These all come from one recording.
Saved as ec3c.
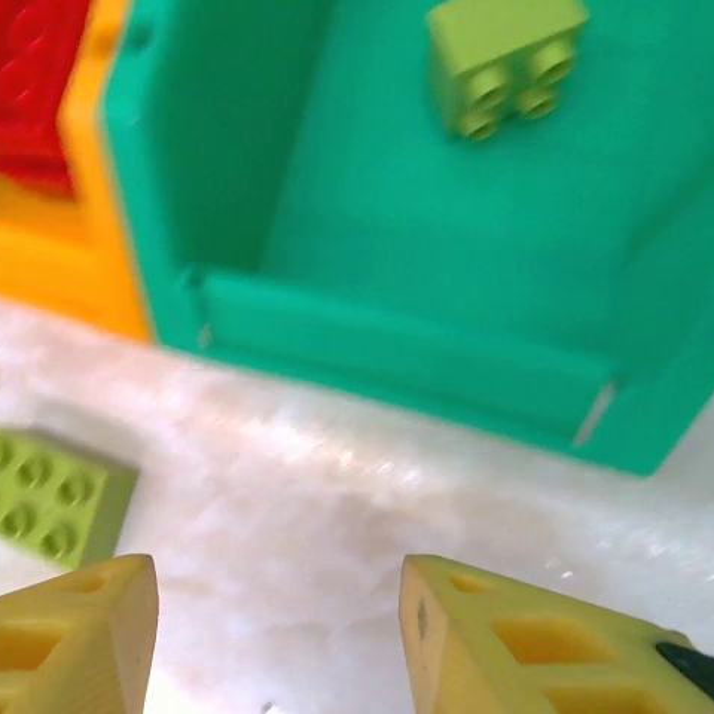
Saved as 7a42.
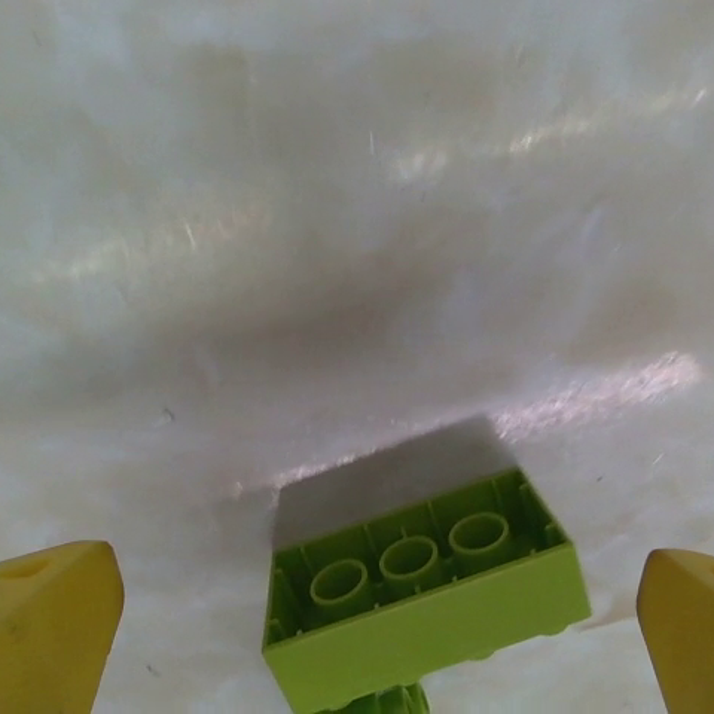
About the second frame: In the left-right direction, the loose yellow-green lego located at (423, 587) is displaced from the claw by 0.9cm right.
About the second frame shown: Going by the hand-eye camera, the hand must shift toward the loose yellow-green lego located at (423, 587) down.
